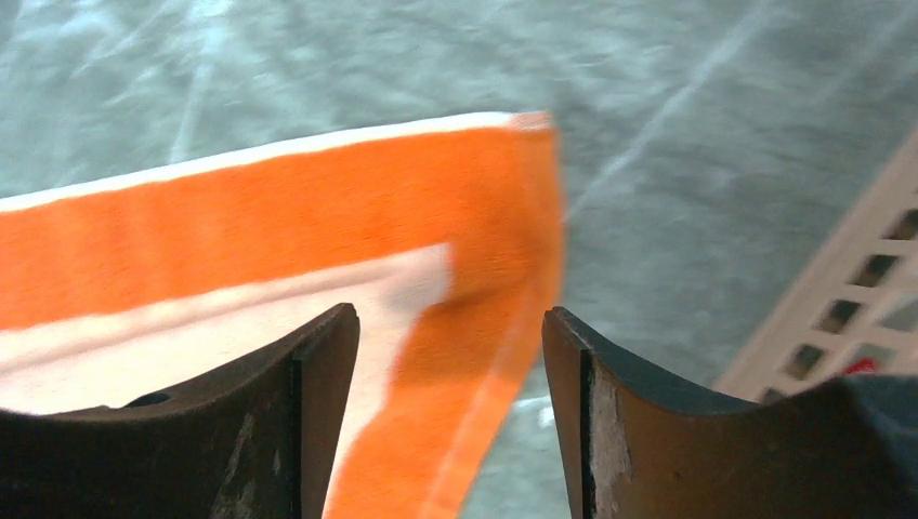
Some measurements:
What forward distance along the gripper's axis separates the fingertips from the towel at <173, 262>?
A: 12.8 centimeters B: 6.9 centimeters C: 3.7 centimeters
C
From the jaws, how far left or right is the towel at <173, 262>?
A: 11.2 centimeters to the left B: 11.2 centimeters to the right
A
